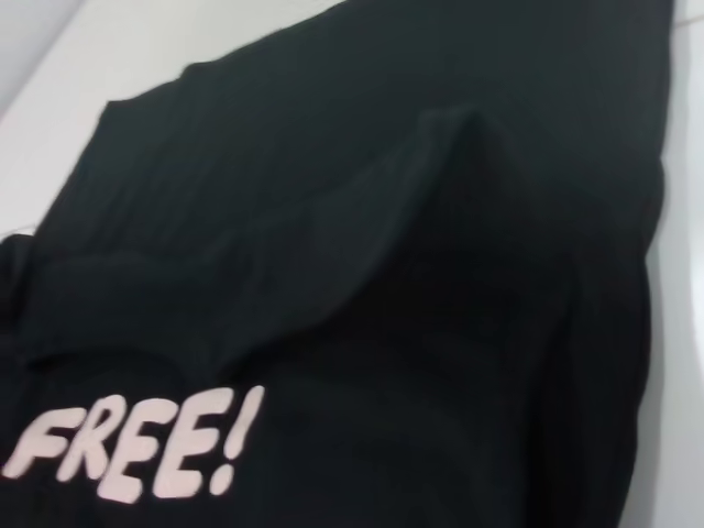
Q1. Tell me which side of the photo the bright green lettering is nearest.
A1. The lettering is pale pink, not green; it's at the lower left.

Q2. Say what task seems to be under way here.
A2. It looks like a garment is being folded or spread out on a white surface.

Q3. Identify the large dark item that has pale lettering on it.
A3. It looks like a piece of black clothing, probably a shirt.

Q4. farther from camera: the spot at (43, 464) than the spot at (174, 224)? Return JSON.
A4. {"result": false}

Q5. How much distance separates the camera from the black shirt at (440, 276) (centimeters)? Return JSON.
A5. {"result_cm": 30.3}

